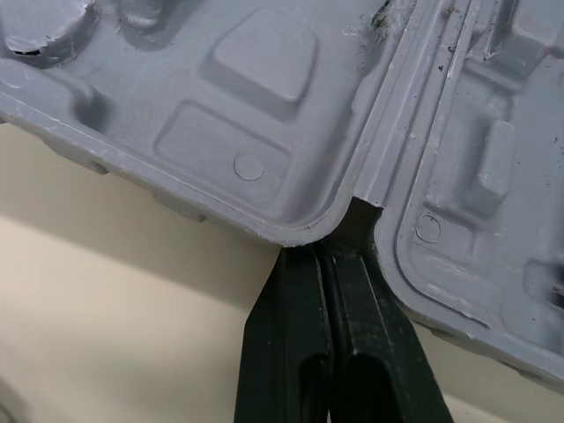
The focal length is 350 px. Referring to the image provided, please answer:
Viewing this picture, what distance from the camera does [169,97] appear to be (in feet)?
0.287

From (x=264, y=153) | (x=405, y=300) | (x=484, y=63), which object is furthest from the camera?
(x=484, y=63)

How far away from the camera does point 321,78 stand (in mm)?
99

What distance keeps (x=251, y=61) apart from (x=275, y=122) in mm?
19

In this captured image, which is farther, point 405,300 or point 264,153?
point 264,153

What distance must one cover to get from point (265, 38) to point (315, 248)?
62 millimetres

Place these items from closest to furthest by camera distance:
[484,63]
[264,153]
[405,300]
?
[405,300] < [264,153] < [484,63]

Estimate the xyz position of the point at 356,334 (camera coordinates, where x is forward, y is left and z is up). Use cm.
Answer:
(5.7, -1.2, -2.0)

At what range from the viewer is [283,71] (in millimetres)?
96

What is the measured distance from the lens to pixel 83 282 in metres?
0.092

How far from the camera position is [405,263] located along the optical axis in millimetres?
70

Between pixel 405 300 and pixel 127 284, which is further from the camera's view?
pixel 127 284

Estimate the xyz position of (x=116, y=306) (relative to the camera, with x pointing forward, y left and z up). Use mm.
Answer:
(92, 44, -25)

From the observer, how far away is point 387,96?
85mm

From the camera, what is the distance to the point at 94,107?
3.06 inches

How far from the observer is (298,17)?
4.08 inches

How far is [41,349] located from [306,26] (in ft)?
0.373

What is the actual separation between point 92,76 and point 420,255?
9.0 cm

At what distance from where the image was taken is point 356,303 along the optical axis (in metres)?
0.063

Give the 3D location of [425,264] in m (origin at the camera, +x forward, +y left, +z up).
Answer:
(0.080, -0.033, -0.012)

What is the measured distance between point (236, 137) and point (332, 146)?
0.081 feet

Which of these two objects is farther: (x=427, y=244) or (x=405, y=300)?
(x=427, y=244)

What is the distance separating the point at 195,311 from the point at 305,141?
0.179 feet
